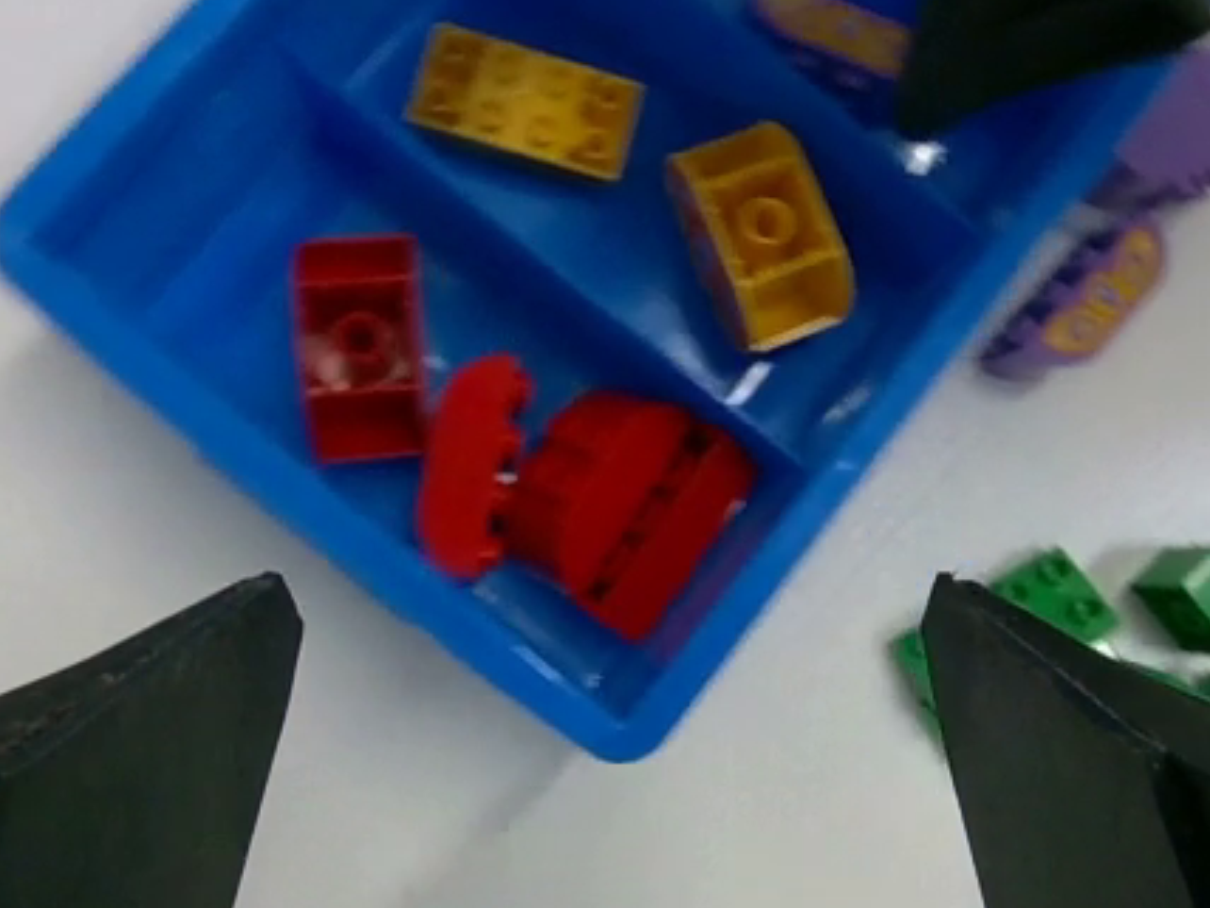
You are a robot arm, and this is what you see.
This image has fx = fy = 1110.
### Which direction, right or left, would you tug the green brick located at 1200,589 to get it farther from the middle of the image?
right

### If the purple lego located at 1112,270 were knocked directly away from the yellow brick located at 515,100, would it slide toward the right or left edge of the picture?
right

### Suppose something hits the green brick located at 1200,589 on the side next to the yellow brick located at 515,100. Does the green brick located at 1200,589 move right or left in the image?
right

